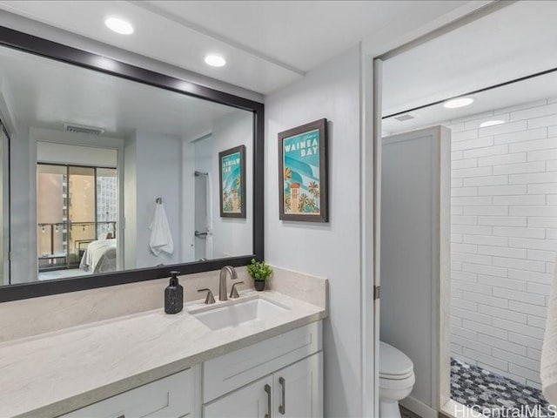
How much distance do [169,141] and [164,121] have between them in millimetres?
124

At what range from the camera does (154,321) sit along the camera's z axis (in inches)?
56.9

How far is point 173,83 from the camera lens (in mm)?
1667

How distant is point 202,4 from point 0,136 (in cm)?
116

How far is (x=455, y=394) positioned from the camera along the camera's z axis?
7.30 ft

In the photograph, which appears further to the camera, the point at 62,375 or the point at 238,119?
the point at 238,119

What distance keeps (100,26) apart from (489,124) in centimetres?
290

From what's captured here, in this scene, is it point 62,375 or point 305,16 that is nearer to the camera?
point 62,375

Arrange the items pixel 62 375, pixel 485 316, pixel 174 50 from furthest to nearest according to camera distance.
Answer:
1. pixel 485 316
2. pixel 174 50
3. pixel 62 375

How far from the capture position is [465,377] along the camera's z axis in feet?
8.07

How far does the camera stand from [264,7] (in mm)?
1192

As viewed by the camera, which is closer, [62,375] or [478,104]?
[62,375]

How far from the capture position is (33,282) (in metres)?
1.31

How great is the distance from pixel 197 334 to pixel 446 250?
5.53 feet

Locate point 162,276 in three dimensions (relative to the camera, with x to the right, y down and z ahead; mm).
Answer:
(-647, 375, 1632)

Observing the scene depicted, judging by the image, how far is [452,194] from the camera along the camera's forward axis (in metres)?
2.80

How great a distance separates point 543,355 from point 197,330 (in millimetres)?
1226

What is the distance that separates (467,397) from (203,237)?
2.28 metres

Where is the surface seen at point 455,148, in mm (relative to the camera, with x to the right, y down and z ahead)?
(1676, -573, 2775)

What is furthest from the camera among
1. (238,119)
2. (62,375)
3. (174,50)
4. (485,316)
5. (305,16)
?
(485,316)

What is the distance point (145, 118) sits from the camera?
174 cm

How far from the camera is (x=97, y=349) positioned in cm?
117

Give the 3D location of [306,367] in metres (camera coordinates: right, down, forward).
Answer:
(0.15, 0.83, 1.53)
